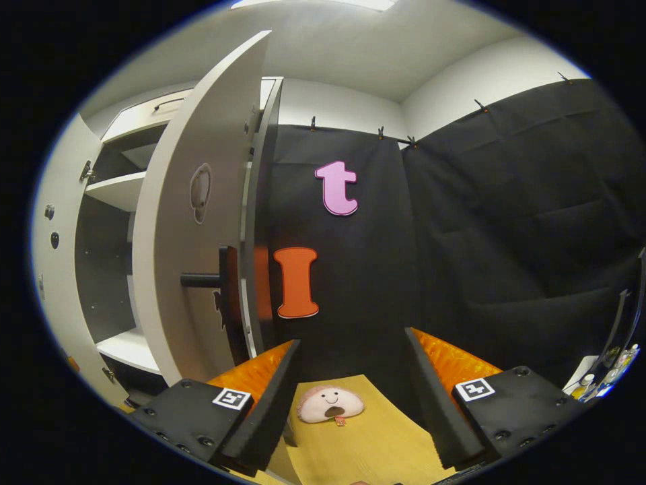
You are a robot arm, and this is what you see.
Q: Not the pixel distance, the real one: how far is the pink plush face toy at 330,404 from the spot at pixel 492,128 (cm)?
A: Around 125.6 cm.
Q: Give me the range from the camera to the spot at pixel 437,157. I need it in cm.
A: Around 82.9 cm.
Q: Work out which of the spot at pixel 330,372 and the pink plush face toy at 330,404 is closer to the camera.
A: The pink plush face toy at 330,404.
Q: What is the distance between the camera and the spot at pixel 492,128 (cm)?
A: Around 50.8 cm.
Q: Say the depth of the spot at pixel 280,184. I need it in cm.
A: Around 90.5 cm.
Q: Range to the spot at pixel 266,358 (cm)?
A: Around 11.5 cm.
